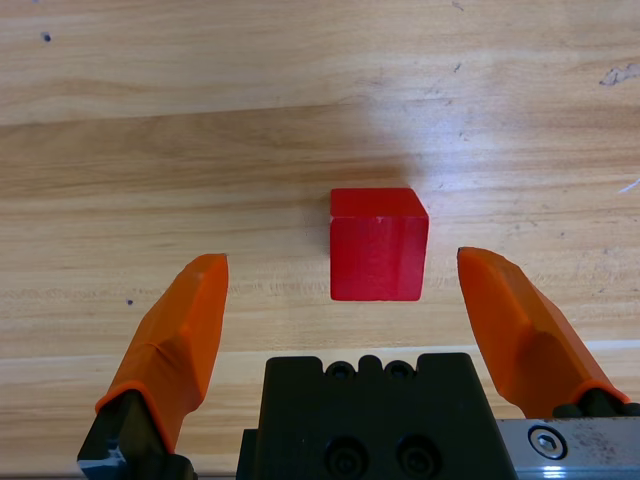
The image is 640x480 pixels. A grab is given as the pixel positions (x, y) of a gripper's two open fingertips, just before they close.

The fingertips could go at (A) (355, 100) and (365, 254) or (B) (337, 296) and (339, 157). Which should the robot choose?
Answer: B

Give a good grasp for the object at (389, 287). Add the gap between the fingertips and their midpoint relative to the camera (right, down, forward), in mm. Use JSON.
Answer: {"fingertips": [[307, 231], [436, 232]], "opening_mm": 62, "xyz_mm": [25, -5, 190]}

